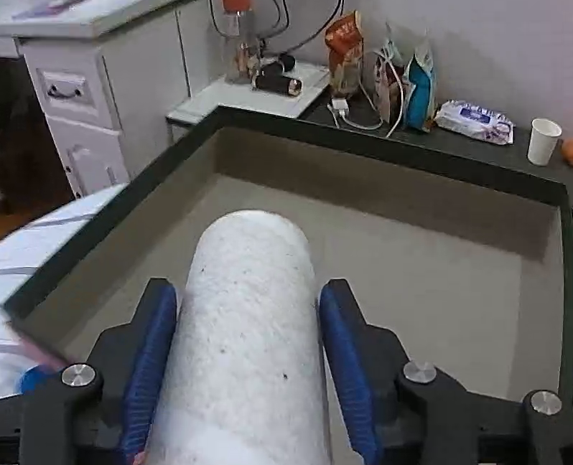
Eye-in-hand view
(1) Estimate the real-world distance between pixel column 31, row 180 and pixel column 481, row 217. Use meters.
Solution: Somewhere around 1.704 m.
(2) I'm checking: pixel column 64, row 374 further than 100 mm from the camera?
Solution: No.
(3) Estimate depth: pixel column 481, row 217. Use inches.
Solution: It's about 11.7 in away.
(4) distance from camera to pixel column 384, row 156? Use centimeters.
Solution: Roughly 30.9 cm.
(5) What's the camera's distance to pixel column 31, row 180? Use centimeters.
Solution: 154.5 cm.
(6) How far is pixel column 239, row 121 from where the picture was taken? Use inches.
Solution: Around 13.5 in.
